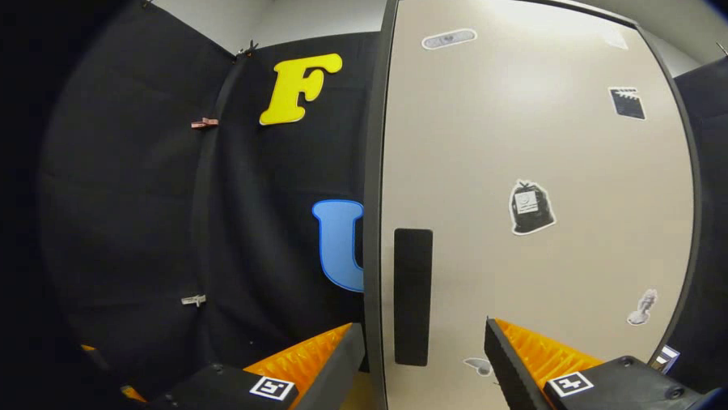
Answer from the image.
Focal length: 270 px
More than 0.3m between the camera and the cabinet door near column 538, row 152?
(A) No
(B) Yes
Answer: A
